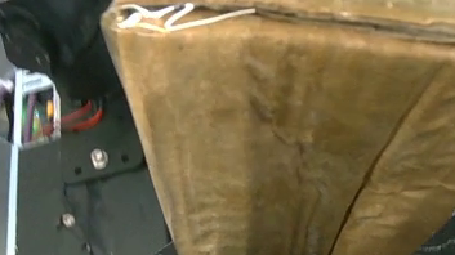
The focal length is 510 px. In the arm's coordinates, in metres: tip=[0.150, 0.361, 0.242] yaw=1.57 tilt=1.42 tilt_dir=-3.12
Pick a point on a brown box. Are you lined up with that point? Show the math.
Brown box: at (320, 125)
Where the gripper would land if it went straight down: (286, 202)
Gap right in the image ≈ 0.015 m
Gap up in the image ≈ -0.028 m (as if seen from straight overhead; perspective puts the point's pixel above the landing spot)
Image right, in the arm's axes = (cos(yaw), sin(yaw)) = (cos(1.57), sin(1.57)) = (0.001, 1.000)
Image up, in the arm's axes = (-sin(yaw), cos(yaw)) = (-1.000, 0.001)
Move = gap right × image right + gap up × image up = 0.015 × (0.001, 1.000) + (-0.028) × (-1.000, 0.001) = (0.028, 0.015) m
Goal = tip + move = (0.150, 0.361) + (0.028, 0.015) = (0.178, 0.376) m
Distance to move = √(0.028² + 0.015²) = 0.032 m
Lined up (within 0.02 m)? 0.032 ≥ 0.02, so no
